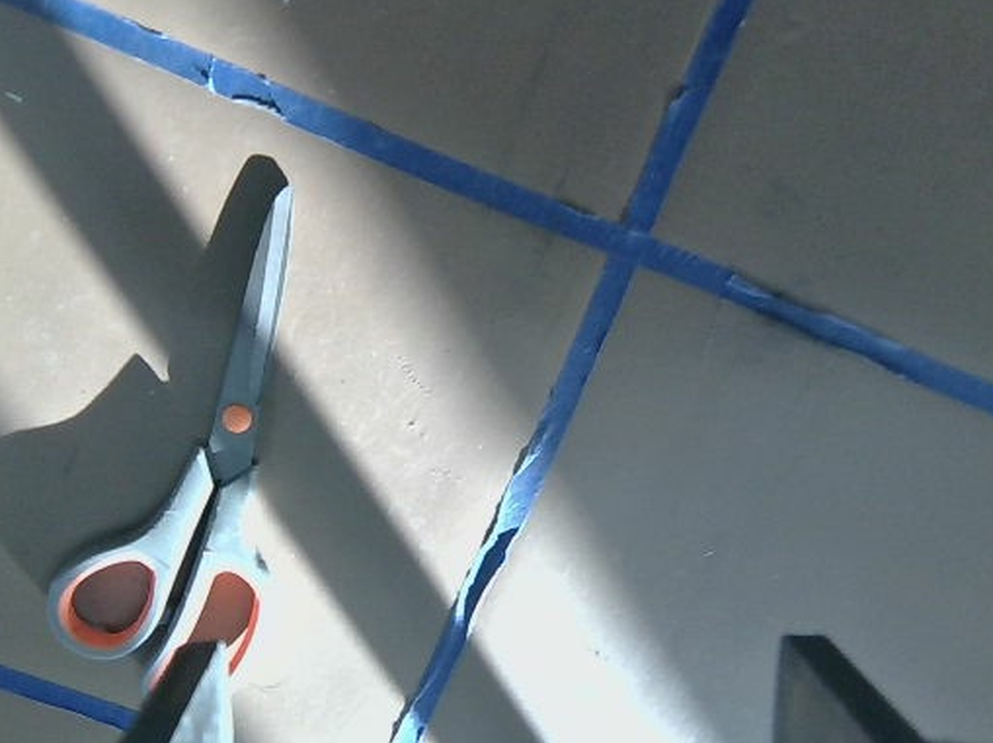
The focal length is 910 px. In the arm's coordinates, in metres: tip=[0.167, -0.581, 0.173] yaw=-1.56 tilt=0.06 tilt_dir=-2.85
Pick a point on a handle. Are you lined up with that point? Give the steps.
Handle: pixel (110, 597)
Spot straight below the gripper: (470, 417)
Offset right in the image ≈ -0.129 m
Offset up in the image ≈ -0.060 m
Image right, in the arm's axes = (cos(yaw), sin(yaw)) = (cos(-1.56), sin(-1.56)) = (0.011, -1.000)
Image up, in the arm's axes = (-sin(yaw), cos(yaw)) = (1.000, 0.011)
Move = offset right × image right + offset up × image up = -0.129 × (0.011, -1.000) + (-0.060) × (1.000, 0.011) = (-0.061, 0.128) m
Goal = tip + move = (0.167, -0.581) + (-0.061, 0.128) = (0.106, -0.453) m
Length of the move = √((-0.061)² + 0.128²) = 0.142 m
Lined up (within 0.02 m)? 0.142 ≥ 0.02, so no
